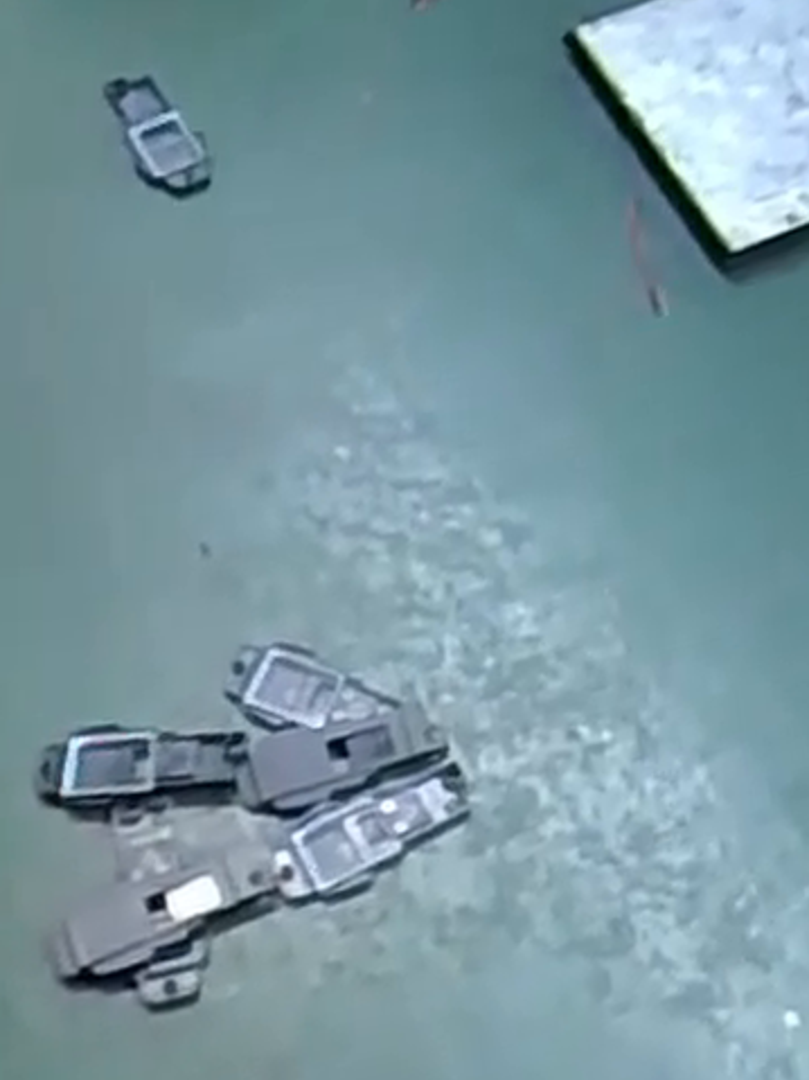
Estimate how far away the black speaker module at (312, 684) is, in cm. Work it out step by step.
Edge pixels: (228, 699), (398, 700)
Actual span ≈ 3.4 cm
Span in the image = sqrt((398 - 228)^2 + (700 - 699)^2) = 170 px
Focal length ≈ 1750 px
Depth = focal length * actual span / span in the image = 1750 * 3.4 / 170 = 35.0 cm
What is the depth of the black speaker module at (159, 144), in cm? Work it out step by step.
Edge pixels: (138, 77), (188, 196)
Actual span ≈ 3.2 cm
Span in the image = sqrt((188 - 138)^2 + (196 - 77)^2) = 129 px
Depth = focal length * actual span / span in the image = 1750 * 3.2 / 129 = 43.4 cm
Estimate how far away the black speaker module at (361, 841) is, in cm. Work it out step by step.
Edge pixels: (276, 873), (468, 794)
Actual span ≈ 4.0 cm
Span in the image = sqrt((468 - 276)^2 + (873 - 794)^2) = 208 px
Depth = focal length * actual span / span in the image = 1750 * 4.0 / 208 = 33.7 cm
